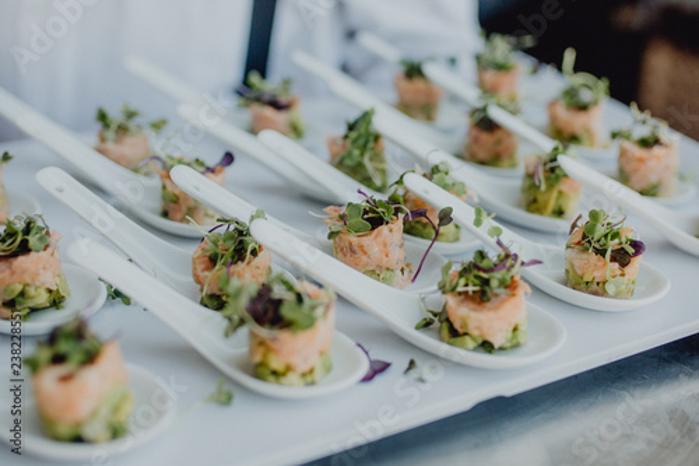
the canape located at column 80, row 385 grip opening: 2.9 cm
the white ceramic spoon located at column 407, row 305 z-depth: 48.4 cm
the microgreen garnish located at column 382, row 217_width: 3.3 cm
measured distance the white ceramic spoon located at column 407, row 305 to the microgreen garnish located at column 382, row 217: 4.1 cm
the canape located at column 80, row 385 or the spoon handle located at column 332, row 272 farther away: The spoon handle
